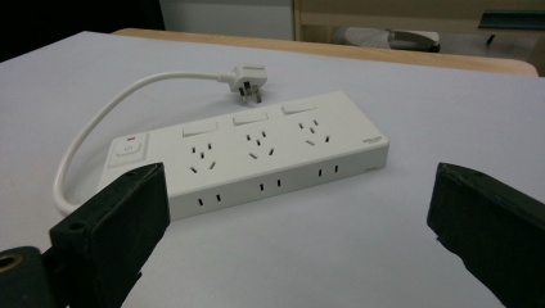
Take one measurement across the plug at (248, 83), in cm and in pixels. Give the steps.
True size ≈ 3.8 cm
Endpoints: (229, 83), (264, 83)
Size in pixels = 264 - 229 = 35 px
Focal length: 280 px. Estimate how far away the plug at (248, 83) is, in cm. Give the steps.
Distance = focal length * true size / size in pixels = 280 * 3.8 / 35 = 30.4 cm
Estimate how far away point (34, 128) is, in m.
0.314
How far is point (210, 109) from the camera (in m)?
0.309
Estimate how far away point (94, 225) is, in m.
0.060
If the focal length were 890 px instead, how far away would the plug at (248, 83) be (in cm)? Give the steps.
Distance = focal length * true size / size in pixels = 890 * 3.8 / 35 = 96.6 cm
